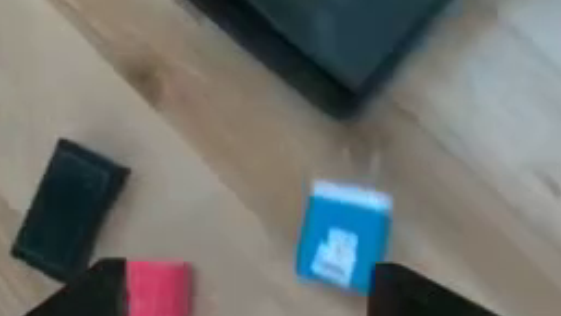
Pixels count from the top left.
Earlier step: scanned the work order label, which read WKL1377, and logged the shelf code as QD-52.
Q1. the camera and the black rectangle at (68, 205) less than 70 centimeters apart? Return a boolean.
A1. true

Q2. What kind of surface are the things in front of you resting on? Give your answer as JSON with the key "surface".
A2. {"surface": "light brown wood with visible grain"}

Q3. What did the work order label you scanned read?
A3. It read WKL1377.

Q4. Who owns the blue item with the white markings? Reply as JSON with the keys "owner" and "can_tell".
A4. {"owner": null, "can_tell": false}

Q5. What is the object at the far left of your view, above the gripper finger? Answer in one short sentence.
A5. It's a small, dark, rectangular block-like item, though I can't tell exactly what it is.

